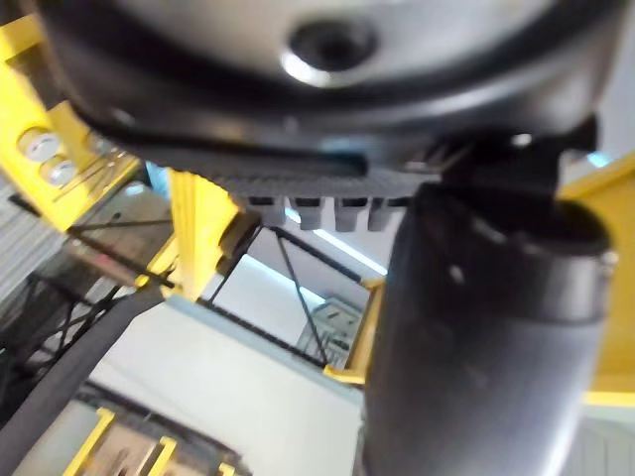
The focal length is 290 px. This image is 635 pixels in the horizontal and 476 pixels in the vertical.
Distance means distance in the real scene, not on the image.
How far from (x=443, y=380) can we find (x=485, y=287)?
0.69 inches

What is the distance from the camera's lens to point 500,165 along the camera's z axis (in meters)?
0.05

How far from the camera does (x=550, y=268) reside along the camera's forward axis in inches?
1.58

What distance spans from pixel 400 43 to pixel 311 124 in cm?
1.6

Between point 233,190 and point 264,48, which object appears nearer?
point 264,48

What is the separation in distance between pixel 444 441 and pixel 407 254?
0.106ft

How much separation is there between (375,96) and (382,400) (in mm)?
56

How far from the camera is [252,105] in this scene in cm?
4.4

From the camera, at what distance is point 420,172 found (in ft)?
0.18

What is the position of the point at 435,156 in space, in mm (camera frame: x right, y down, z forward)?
(18, -17, 51)

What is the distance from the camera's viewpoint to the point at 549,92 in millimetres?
43

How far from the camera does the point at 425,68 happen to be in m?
0.04

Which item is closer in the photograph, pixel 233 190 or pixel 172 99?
pixel 172 99

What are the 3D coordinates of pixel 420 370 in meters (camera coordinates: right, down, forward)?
(0.016, 0.020, 0.052)

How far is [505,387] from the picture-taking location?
1.75 inches

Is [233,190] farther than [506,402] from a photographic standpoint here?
Yes

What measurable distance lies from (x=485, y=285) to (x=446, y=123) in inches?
0.99

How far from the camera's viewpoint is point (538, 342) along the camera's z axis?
0.04m

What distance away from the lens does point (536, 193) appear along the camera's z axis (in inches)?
1.84

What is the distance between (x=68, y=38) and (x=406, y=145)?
5.0cm

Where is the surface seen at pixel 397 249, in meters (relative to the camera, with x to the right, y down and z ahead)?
(0.013, -0.001, 0.058)
